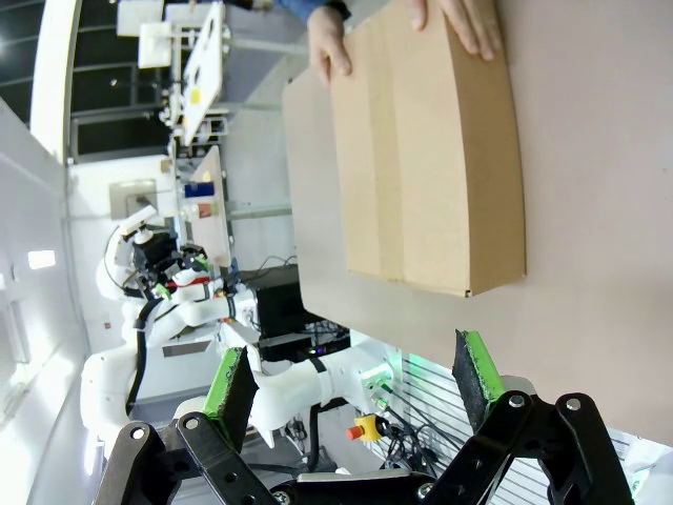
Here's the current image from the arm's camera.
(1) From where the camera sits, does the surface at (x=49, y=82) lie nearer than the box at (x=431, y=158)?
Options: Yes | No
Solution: No
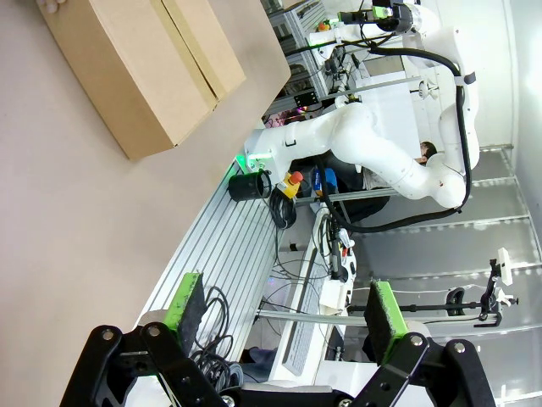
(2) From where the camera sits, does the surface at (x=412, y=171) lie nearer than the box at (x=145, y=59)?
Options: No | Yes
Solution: No
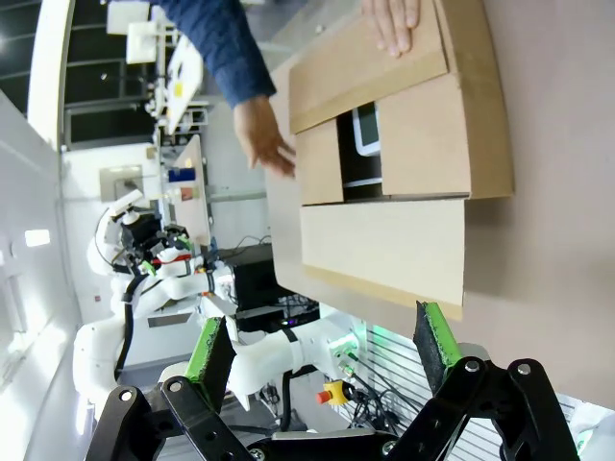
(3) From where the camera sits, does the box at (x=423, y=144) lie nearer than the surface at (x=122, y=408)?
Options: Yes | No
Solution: No
